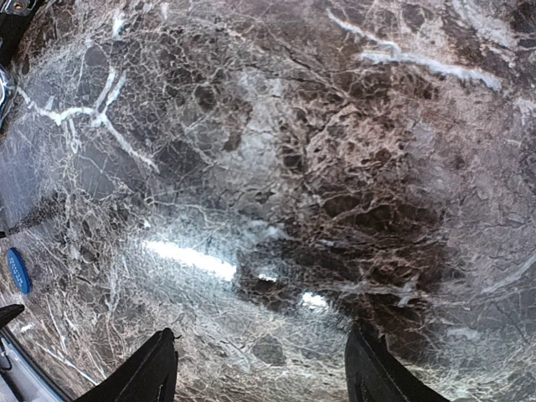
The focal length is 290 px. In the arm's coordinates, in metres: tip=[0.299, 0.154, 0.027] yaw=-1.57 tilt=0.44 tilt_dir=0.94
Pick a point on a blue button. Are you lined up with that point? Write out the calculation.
Blue button: pixel (15, 263)
Going straight down, the gripper lands at: (276, 322)
Offset right in the picture: about -0.264 m
Offset up in the picture: about -0.028 m (measured in the arm's xy plane; from this camera angle, the point appears above the landing spot)
Picture right, in the arm's axes = (cos(yaw), sin(yaw)) = (cos(-1.57), sin(-1.57)) = (0.001, -1.000)
Picture up, in the arm's axes = (-sin(yaw), cos(yaw)) = (1.000, 0.001)
Move = offset right * picture right + offset up * picture up = -0.264 * (0.001, -1.000) + (-0.028) * (1.000, 0.001) = (-0.028, 0.264) m
Goal = tip + move = (0.299, 0.154) + (-0.028, 0.264) = (0.271, 0.418) m
Distance to move = sqrt((-0.028)^2 + 0.264^2) = 0.265 m
Lined up (within 0.02 m)? 0.265 >= 0.02, so no
